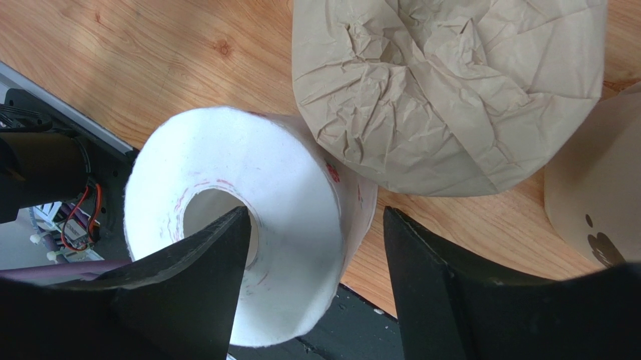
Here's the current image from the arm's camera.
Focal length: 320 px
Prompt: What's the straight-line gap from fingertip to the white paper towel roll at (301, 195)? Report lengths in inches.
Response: 1.1

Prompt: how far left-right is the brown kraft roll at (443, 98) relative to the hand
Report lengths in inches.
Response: right: 1.5

